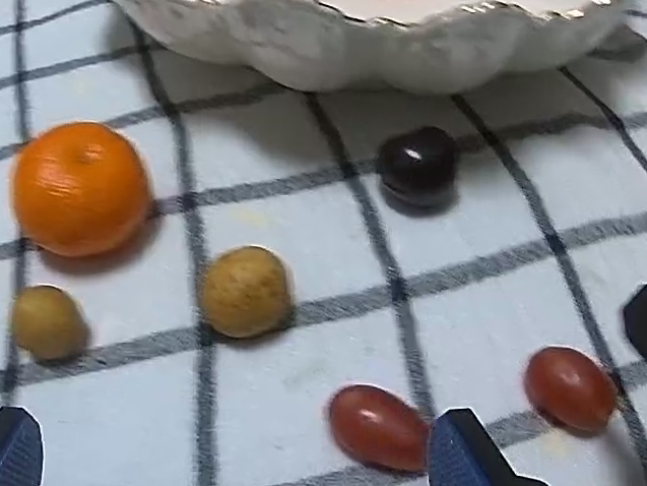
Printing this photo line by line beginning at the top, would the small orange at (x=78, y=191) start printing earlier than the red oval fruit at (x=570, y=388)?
yes
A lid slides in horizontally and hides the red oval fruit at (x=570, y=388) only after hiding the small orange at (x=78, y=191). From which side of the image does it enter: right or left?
left
